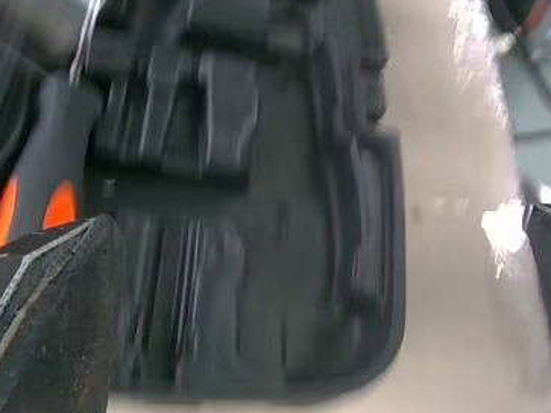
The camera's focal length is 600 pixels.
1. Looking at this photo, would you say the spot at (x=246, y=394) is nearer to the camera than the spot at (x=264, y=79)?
yes
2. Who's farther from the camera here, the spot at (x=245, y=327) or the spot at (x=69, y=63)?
the spot at (x=69, y=63)
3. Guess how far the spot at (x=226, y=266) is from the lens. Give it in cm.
18.8 centimetres
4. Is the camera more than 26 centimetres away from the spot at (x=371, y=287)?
no
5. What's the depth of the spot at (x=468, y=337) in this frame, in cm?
21.8 centimetres
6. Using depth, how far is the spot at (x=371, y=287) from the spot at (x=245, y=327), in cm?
4.6 centimetres
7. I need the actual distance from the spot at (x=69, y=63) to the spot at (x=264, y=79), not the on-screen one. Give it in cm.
7.8 centimetres
